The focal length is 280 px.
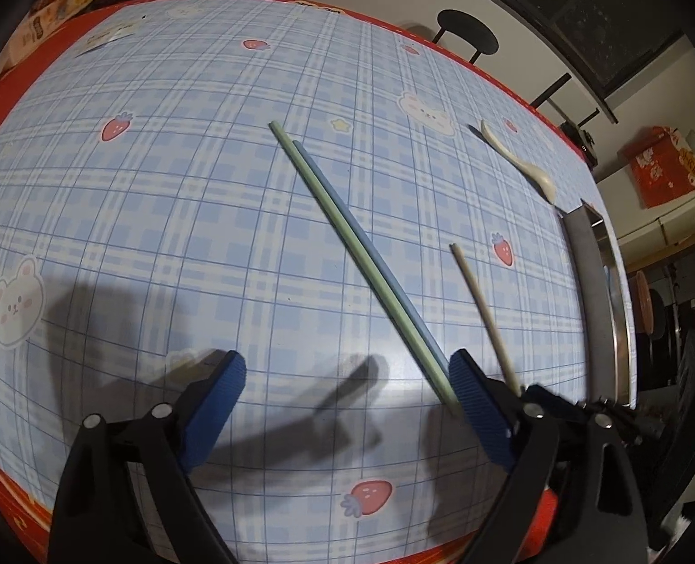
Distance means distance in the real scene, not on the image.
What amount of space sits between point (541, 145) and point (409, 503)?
50.8 cm

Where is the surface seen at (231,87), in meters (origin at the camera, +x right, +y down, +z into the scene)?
(-0.091, -0.152, 0.164)

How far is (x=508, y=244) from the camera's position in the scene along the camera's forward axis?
0.701 ft

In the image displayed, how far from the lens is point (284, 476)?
4.34 inches

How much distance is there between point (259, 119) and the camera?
16.4 cm

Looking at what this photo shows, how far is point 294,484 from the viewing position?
4.35 inches

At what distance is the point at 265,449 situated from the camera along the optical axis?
112 millimetres

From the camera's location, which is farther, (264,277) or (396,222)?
(396,222)

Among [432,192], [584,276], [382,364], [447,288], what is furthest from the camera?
[584,276]

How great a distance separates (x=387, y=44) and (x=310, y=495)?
1.507 feet

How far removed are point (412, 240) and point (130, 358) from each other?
0.578 feet

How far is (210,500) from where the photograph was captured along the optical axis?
0.305 feet

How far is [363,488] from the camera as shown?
12.0 centimetres

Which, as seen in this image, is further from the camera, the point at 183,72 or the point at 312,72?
the point at 312,72

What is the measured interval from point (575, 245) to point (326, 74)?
347 millimetres

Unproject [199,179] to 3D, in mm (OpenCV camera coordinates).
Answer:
(-86, -59, 138)

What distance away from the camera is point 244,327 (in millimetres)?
127

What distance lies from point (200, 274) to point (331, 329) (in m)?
0.073

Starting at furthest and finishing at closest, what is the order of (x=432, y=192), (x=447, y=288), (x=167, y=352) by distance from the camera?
1. (x=432, y=192)
2. (x=447, y=288)
3. (x=167, y=352)

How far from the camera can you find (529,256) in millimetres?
222

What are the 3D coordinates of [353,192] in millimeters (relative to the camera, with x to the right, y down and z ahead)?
(4, -57, 171)

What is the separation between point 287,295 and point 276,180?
7.0 cm

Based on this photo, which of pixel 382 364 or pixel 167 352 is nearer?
pixel 167 352
